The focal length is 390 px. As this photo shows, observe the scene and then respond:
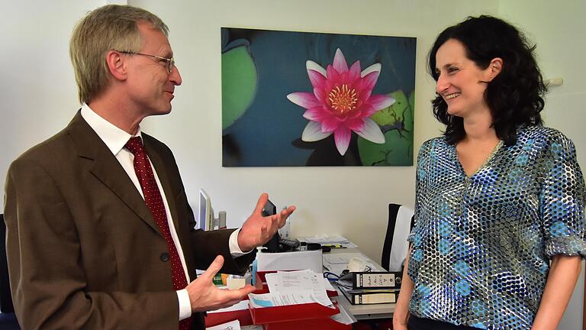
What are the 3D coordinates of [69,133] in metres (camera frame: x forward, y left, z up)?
(1.01, 0.57, 0.08)

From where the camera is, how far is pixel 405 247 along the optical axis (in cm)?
254

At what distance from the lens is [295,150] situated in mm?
3047

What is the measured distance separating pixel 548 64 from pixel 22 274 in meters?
3.09

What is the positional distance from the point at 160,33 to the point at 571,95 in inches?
99.4

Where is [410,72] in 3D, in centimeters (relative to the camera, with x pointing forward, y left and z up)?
(317, -95, 75)

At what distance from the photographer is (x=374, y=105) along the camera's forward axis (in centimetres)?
314

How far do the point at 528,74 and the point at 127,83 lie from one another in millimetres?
1211

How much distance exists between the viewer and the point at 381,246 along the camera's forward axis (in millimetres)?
3287

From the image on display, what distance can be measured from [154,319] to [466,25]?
127 cm

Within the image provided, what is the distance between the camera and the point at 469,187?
3.86 ft

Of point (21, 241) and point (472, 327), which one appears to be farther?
point (472, 327)

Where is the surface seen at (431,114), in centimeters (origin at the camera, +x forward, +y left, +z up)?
(328, -115, 42)

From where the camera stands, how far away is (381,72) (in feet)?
10.3

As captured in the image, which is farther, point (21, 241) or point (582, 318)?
point (582, 318)

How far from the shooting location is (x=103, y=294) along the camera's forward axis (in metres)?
0.91

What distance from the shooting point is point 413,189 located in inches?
129

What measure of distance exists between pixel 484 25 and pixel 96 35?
117 cm

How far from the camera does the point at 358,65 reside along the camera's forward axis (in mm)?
3098

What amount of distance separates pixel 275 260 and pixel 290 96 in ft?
4.66

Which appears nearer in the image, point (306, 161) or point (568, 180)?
point (568, 180)

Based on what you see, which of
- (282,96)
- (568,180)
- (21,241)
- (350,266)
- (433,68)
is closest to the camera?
(21,241)

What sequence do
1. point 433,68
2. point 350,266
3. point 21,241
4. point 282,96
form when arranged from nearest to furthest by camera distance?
point 21,241
point 433,68
point 350,266
point 282,96
